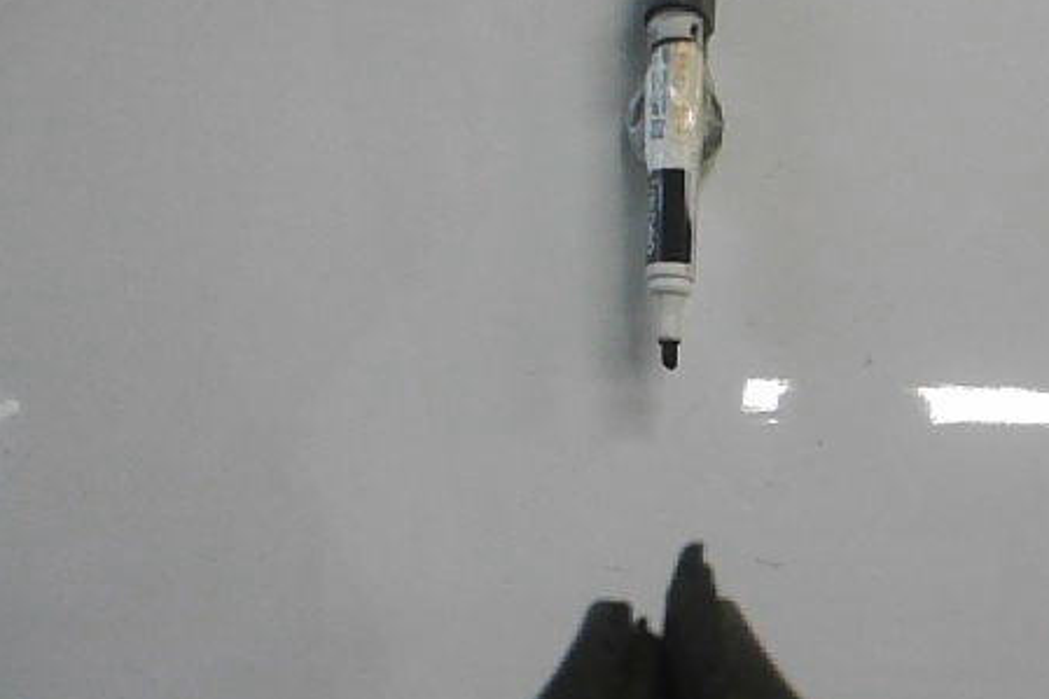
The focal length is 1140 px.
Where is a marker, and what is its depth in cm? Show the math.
Position in the image: (674, 111)
Edge pixels: (631, 140), (720, 140)
Span in the image = 720 - 631 = 89 px
Actual span: about 2.7 cm
Depth = focal length * actual span / span in the image = 1140 * 2.7 / 89 = 34.6 cm
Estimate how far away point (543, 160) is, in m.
0.365
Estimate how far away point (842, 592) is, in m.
0.358
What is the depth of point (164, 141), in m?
0.362
